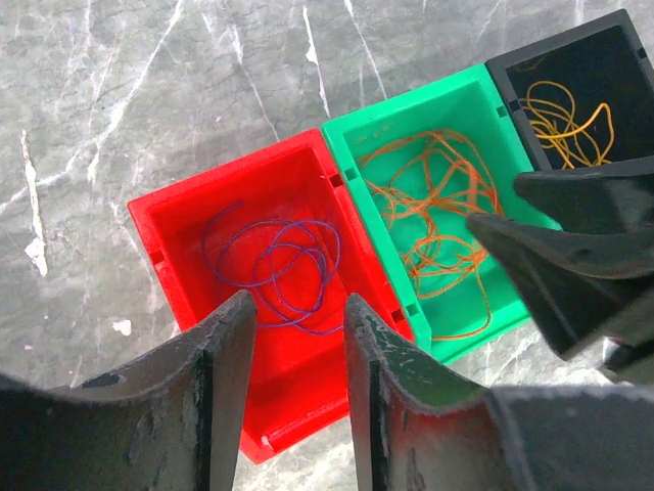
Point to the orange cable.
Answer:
[426, 194]

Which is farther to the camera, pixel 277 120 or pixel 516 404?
pixel 277 120

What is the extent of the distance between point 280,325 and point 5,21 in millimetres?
299

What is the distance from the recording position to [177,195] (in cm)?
24.7

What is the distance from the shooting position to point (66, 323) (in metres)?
0.301

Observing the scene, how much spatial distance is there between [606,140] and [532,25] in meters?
0.125

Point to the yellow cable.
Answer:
(564, 118)

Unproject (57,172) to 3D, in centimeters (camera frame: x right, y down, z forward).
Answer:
(-19.4, -5.2, 31.0)

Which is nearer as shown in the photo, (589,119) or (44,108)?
(44,108)

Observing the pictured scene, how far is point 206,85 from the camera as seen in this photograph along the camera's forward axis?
1.103ft

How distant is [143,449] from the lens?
0.054 m

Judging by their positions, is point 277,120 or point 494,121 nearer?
point 494,121

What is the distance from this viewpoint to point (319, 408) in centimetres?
27.9

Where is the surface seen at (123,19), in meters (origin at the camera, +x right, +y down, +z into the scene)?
(-0.155, -0.171, 0.330)

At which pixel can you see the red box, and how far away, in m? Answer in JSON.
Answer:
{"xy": [152, 230], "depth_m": 0.242}

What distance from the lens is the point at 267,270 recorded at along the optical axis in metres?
0.328

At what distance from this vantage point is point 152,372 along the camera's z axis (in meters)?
0.079

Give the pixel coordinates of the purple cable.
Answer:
(273, 256)

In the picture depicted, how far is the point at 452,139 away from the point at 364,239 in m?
0.122

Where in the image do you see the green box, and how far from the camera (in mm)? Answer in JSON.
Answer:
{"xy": [399, 102], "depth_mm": 276}

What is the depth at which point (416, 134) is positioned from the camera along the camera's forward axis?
1.102ft

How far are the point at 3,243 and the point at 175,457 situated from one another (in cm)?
31.0
